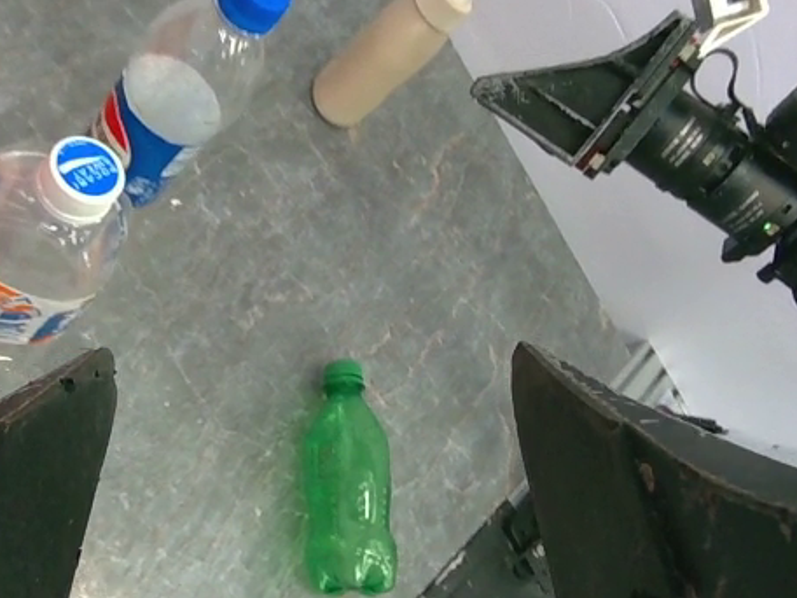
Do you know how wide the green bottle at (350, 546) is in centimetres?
5.8 centimetres
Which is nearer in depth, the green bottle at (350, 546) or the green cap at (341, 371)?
the green bottle
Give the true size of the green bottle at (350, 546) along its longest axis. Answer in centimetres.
15.9 centimetres
